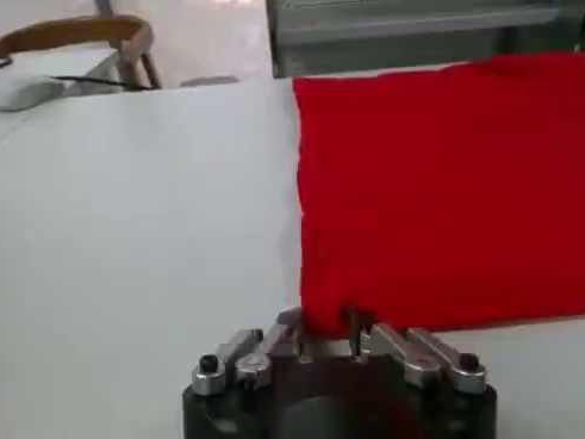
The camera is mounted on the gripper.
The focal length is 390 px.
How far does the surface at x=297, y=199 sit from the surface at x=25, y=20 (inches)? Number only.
78.0
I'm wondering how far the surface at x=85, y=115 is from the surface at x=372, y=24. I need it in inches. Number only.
38.6
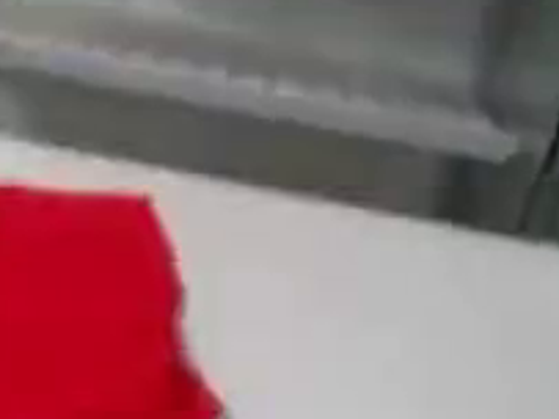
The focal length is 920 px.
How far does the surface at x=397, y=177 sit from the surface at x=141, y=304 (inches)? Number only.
52.3
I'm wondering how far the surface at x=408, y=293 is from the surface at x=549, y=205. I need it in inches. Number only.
30.6
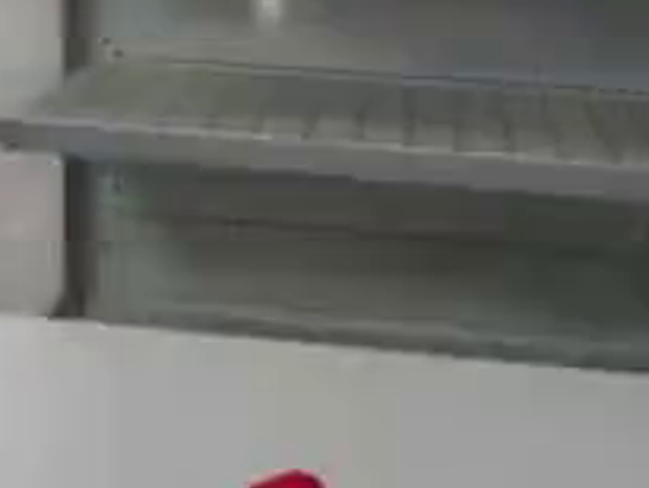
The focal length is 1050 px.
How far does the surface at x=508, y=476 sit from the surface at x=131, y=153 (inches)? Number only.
35.1
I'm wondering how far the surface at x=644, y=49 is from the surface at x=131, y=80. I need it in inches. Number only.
27.0
